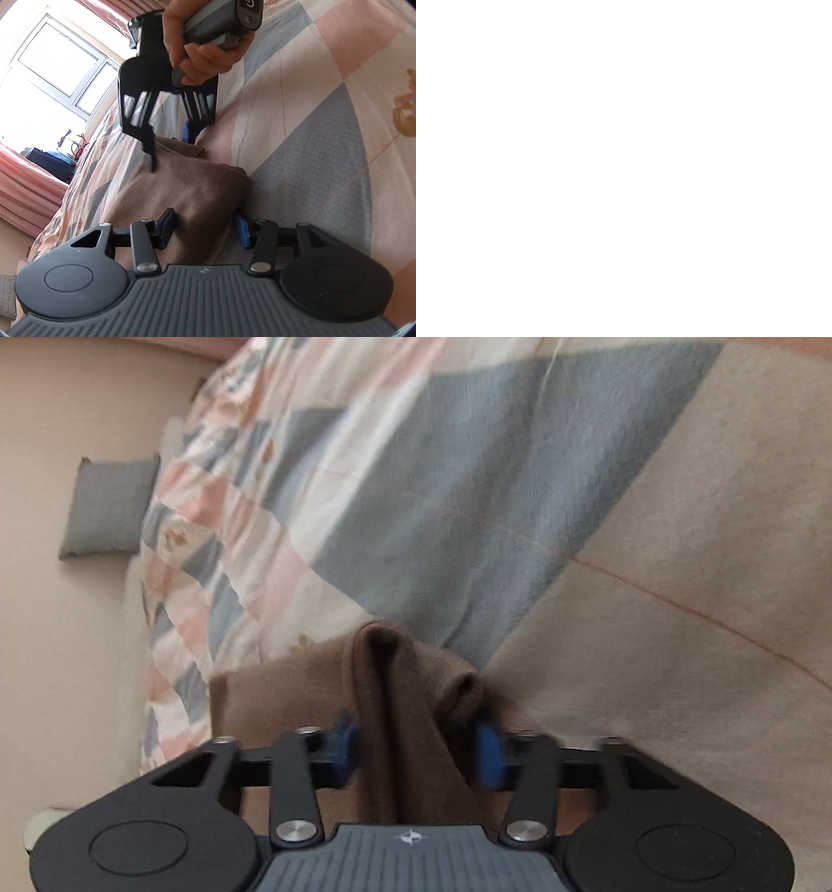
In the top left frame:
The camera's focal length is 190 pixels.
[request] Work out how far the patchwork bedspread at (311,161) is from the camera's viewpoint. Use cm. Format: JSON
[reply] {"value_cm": 10.1}
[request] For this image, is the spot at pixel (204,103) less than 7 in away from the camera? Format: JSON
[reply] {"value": false}
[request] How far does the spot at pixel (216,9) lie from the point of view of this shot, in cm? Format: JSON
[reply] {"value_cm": 10.9}
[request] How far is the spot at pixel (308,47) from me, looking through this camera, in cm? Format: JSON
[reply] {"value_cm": 13.9}
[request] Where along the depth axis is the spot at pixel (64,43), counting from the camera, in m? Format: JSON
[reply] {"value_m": 1.650}
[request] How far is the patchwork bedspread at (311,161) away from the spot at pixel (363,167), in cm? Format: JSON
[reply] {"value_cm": 3.3}
